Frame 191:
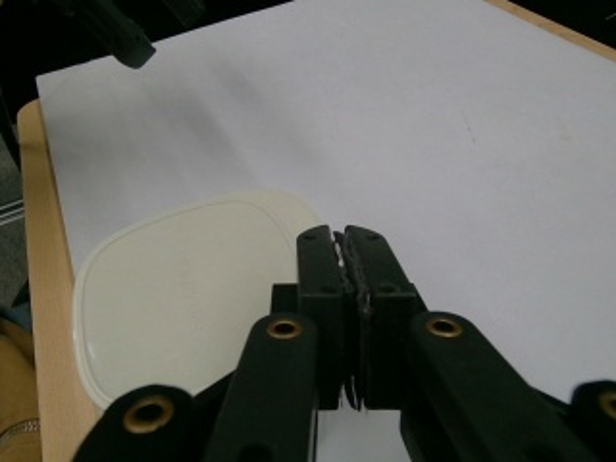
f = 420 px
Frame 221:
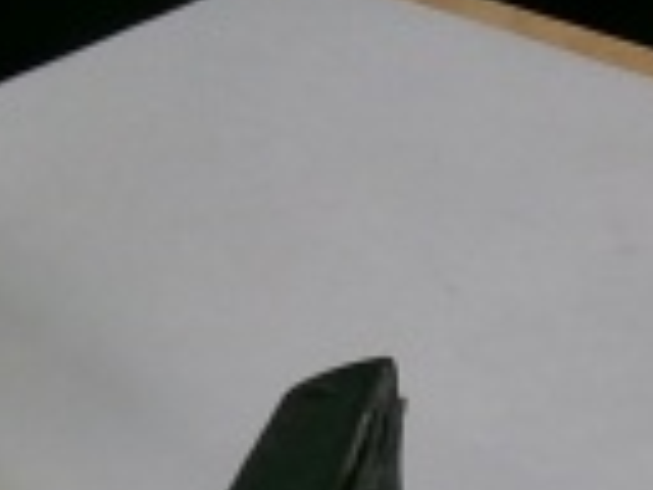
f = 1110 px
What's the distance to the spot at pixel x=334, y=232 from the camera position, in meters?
0.471 m
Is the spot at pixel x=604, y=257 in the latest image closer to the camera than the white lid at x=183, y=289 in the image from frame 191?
nope
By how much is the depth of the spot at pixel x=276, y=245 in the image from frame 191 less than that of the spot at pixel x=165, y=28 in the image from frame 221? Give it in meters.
0.382 m
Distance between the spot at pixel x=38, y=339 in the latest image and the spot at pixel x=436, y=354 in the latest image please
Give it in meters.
0.153 m
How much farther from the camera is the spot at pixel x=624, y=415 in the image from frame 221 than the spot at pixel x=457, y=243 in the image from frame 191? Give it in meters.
0.074 m
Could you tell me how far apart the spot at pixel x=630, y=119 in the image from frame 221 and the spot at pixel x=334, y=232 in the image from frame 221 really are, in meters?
0.153 m
